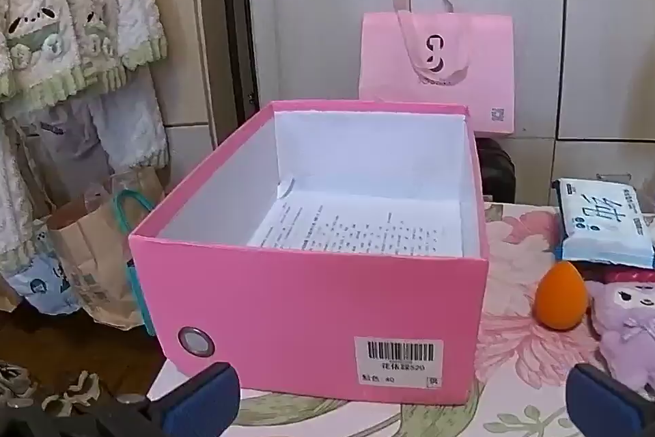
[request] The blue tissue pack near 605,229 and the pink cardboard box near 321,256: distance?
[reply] 250 mm
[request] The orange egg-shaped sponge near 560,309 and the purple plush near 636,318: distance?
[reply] 57 mm
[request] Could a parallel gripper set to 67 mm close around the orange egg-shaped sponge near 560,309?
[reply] yes
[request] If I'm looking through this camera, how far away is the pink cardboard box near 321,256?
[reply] 255 mm
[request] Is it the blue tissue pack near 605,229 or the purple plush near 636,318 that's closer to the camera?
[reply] the purple plush
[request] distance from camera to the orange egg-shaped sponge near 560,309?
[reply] 354 mm
